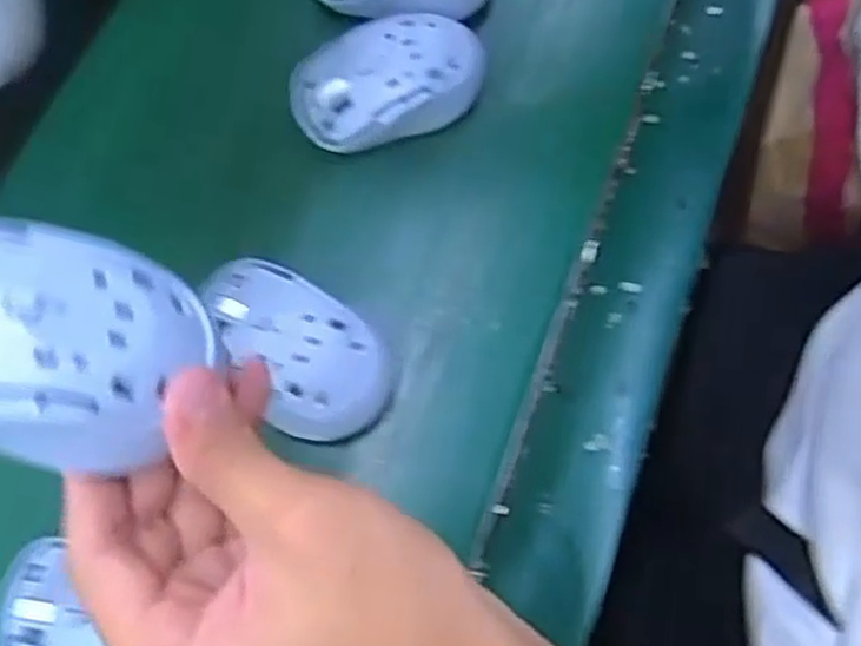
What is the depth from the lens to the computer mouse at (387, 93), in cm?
46.4
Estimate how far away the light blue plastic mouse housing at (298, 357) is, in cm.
41.0
